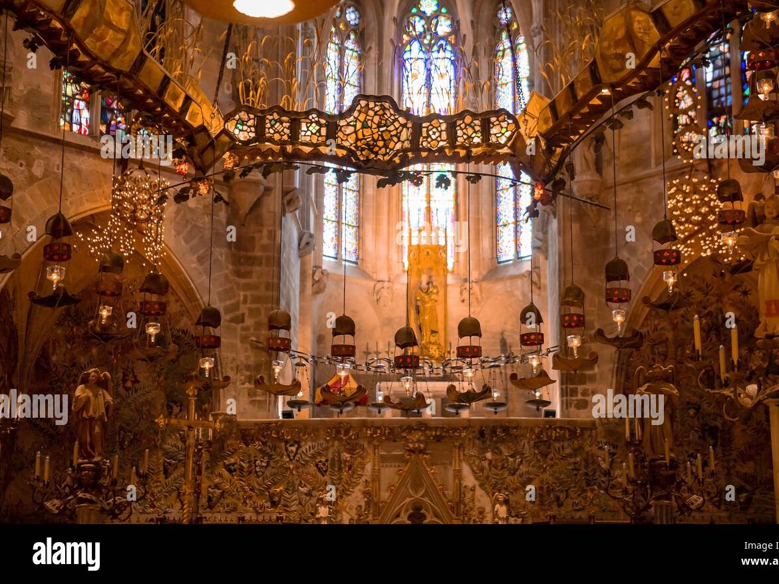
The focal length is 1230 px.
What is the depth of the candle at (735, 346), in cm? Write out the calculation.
Endpoints: (733, 327), (735, 365)
Actual size ~ 29.2 cm
Size in the image = sqrt((735 - 733)**2 + (365 - 327)**2) = 38 px
Distance from the camera = focal length * actual size / size in the image = 1230 * 29.2 / 38 = 945.2 cm
